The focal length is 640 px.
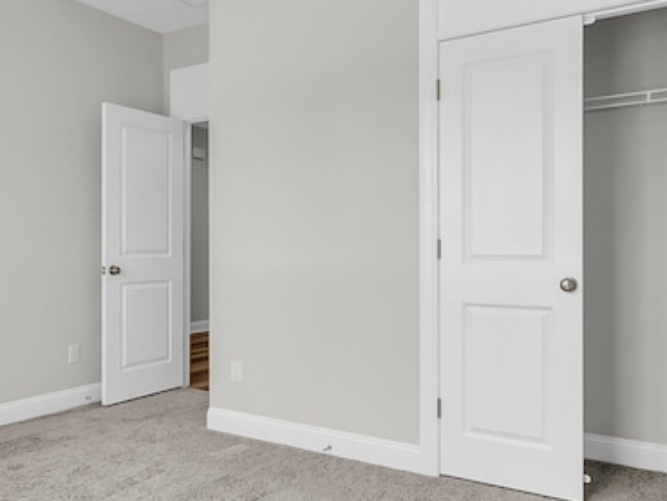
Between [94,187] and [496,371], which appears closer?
[496,371]

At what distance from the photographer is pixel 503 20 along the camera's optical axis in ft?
9.73

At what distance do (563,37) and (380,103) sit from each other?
87cm

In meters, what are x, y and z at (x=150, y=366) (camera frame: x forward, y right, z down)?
(4.60, -1.35, 0.85)

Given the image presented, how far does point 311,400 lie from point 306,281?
25.4 inches

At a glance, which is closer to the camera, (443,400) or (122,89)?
(443,400)

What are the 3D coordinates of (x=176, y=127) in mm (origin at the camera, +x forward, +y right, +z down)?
(4852, -1220, -950)

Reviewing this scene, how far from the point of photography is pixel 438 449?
3084mm

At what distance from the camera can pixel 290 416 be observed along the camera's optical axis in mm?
3543

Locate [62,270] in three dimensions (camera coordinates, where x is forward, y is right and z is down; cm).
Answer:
(423, -186, 14)

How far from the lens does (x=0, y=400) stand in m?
3.80

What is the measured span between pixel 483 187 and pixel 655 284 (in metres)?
1.00

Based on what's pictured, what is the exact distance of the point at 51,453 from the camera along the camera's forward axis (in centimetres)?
323

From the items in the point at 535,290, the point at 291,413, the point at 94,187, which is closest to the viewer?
the point at 535,290

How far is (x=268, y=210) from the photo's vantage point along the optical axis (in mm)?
3652

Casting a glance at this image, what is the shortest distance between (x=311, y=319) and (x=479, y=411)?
3.24ft

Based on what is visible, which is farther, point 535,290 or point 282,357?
point 282,357

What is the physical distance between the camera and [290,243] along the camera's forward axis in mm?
3574

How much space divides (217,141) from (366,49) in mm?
1068

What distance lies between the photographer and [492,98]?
117 inches

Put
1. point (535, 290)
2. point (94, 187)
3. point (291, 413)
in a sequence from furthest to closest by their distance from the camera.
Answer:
point (94, 187) → point (291, 413) → point (535, 290)

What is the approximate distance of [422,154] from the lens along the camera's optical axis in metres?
3.13

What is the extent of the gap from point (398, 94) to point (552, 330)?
1323 millimetres
